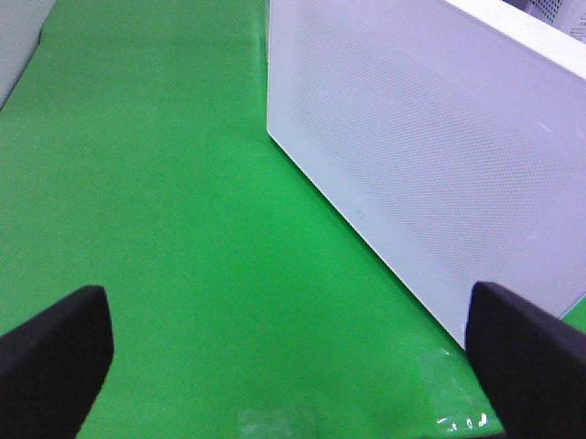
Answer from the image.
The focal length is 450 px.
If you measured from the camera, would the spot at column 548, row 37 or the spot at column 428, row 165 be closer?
spot at column 548, row 37
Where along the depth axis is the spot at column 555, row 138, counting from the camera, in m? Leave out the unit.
0.246
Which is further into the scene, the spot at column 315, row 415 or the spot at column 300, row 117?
spot at column 300, row 117
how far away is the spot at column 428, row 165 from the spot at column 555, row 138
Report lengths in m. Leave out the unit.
0.100
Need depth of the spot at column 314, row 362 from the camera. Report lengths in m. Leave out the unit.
0.381
